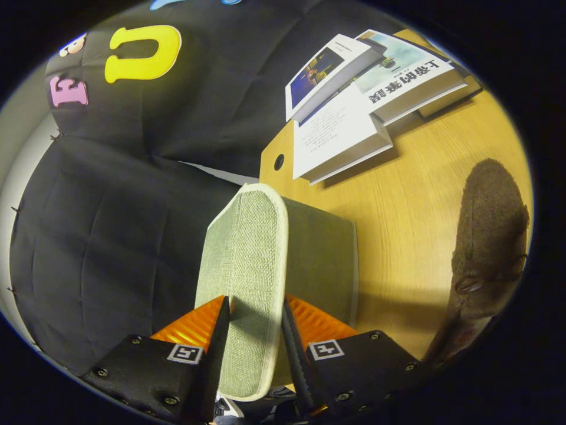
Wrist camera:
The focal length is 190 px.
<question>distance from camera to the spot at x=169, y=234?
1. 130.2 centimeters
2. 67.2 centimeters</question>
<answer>2.</answer>
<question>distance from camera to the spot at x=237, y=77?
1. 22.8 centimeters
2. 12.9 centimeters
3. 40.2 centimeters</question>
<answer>3.</answer>
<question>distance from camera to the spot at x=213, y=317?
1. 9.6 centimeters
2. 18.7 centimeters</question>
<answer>1.</answer>
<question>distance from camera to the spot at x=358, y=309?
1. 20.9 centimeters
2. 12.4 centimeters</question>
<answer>1.</answer>
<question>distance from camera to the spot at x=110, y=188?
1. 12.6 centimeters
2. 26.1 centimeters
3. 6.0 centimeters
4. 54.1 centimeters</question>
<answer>4.</answer>
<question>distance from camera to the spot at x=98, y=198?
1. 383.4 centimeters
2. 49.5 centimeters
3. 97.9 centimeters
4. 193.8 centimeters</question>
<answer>2.</answer>
